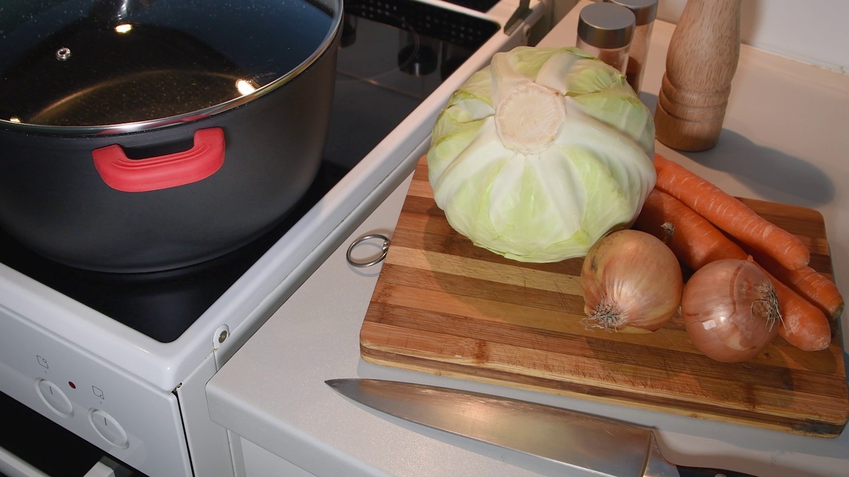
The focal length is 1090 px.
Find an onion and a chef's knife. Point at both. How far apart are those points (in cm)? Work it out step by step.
Onion: pixel (730, 310), depth ≈ 73.2 cm
Chef's knife: pixel (525, 426), depth ≈ 74.9 cm
Offset across the image ≈ 15.9 cm
Depth offset = 74.9 - 73.2 = 1.7 cm
Straight-line distance = sqrt(offset across the image^2 + depth offset^2) = sqrt(15.9^2 + 1.7^2) = 16.0 cm
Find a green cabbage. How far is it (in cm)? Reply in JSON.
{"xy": [542, 154], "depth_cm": 75.3}
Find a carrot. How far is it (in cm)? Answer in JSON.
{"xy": [718, 247], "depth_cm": 81.6}
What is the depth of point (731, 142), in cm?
100.0
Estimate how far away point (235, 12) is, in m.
0.893
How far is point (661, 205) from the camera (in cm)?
85.9
